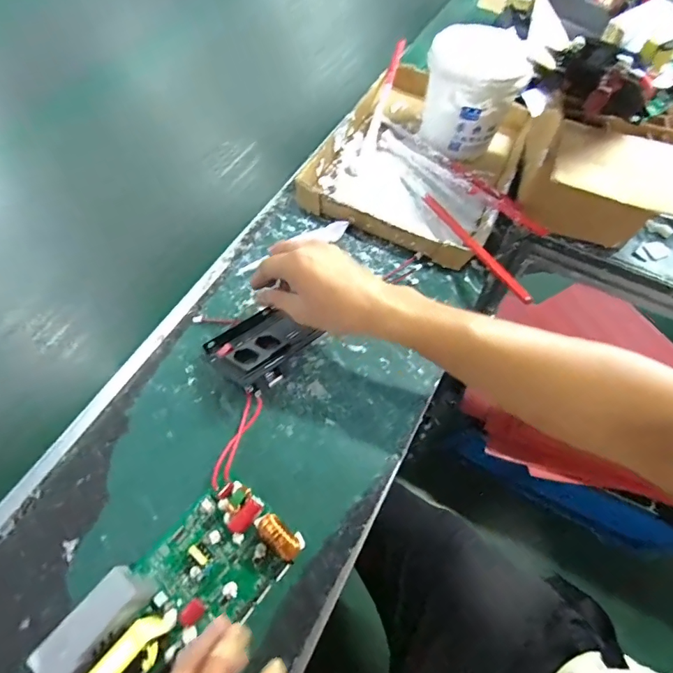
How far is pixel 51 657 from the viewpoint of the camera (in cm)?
28.0

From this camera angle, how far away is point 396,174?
0.59 meters

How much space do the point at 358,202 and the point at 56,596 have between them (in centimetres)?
50.8

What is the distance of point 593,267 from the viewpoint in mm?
547

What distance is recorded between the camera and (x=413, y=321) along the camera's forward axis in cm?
33.7

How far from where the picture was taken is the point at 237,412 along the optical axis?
1.382 ft

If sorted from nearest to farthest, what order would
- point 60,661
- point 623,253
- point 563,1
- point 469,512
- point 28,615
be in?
1. point 60,661
2. point 28,615
3. point 623,253
4. point 563,1
5. point 469,512

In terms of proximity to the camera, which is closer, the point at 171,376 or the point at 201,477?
the point at 201,477

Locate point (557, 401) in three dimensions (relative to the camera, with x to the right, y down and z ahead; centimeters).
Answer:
(16.4, 4.8, 32.0)

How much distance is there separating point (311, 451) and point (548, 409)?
20.7cm

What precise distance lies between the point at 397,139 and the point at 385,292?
0.35m

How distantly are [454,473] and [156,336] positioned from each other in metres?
0.89

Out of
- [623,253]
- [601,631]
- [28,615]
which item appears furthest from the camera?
[623,253]

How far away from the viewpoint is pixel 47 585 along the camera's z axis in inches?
13.62

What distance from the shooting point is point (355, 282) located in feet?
1.12

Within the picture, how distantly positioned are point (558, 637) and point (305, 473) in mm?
333

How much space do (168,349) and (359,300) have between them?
0.739 feet

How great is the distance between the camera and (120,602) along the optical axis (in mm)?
301

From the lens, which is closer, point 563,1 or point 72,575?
point 72,575

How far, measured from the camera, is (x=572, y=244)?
21.42 inches

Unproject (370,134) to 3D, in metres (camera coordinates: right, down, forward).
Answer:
(0.048, -0.287, 0.613)

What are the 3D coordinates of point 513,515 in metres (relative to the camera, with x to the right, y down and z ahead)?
(0.429, 0.434, 1.047)

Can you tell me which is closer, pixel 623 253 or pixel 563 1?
pixel 623 253
